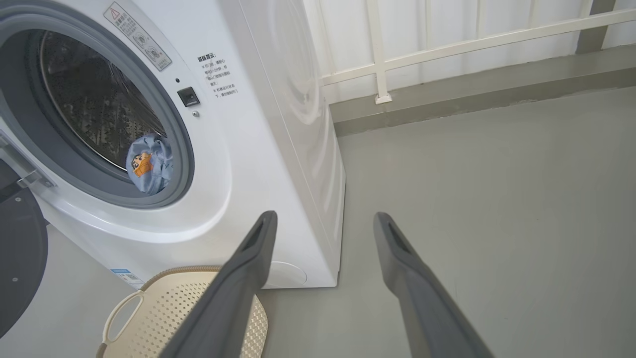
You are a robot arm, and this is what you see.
**What's the camera's distance to the white railing at (x=446, y=49)?**
33.7 inches

**Is the separation between the spot at (x=460, y=231) and the camera under 10 inches? Return a boolean.**
false

**Which one is deeper in the image, the spot at (x=217, y=118) or the spot at (x=184, y=58)?**
the spot at (x=217, y=118)

**depth of the spot at (x=447, y=194)**
23.9 inches

**For the spot at (x=427, y=146) and the spot at (x=324, y=287), which is farther from the camera?**
the spot at (x=427, y=146)

**Depth reading at the spot at (x=366, y=49)?**
34.9 inches

**In the actual world, the white railing at (x=446, y=49) is how far from the spot at (x=366, y=49)?**
11.2 inches

